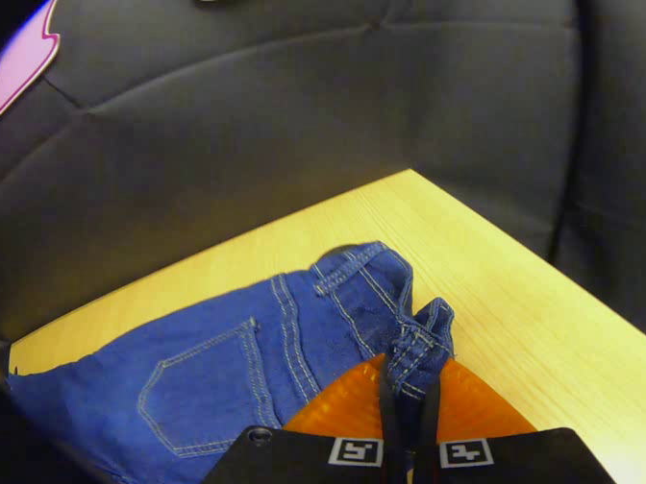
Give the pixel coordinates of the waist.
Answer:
[419, 342]

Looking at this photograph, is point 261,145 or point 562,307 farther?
point 261,145

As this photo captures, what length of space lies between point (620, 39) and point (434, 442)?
1.540 ft

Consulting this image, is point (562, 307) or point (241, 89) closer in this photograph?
point (562, 307)

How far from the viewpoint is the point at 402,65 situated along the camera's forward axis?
28.0 centimetres

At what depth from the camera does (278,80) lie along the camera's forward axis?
26.6cm

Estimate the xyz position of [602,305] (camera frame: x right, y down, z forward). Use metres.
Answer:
(0.198, 0.058, 0.155)

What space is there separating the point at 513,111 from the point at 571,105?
95mm

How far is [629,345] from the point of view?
12.0cm

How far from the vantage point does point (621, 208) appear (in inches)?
11.09

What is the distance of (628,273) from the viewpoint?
0.302 m

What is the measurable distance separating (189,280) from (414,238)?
0.267m

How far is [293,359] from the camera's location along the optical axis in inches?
8.22

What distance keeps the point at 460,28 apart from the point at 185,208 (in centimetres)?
38.7

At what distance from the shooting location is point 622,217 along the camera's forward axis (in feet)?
0.934

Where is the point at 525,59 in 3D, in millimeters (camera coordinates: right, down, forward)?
(225, -252, 250)

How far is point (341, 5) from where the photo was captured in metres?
0.221
